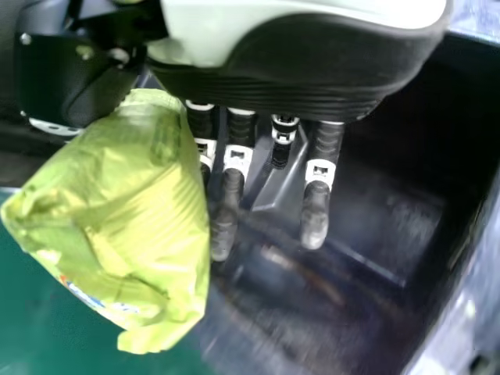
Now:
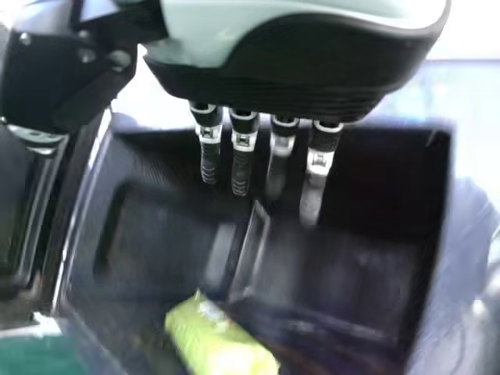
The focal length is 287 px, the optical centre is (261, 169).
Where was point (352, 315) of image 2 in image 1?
[368, 250]
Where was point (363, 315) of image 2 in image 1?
[378, 252]
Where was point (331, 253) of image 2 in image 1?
[362, 186]
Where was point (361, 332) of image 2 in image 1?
[372, 268]
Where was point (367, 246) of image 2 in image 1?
[397, 188]
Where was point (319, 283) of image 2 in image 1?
[344, 212]
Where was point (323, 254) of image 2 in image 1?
[353, 185]
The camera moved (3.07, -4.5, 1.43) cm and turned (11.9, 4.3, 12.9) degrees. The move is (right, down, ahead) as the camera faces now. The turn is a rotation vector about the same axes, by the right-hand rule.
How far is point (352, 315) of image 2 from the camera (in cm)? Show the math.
In image 1: (368, 250)
Lens distortion: too large to triangulate
Depth: about 36.6 cm
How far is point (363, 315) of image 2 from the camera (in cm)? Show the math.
In image 1: (378, 252)
Lens distortion: too large to triangulate
Depth: about 35.7 cm
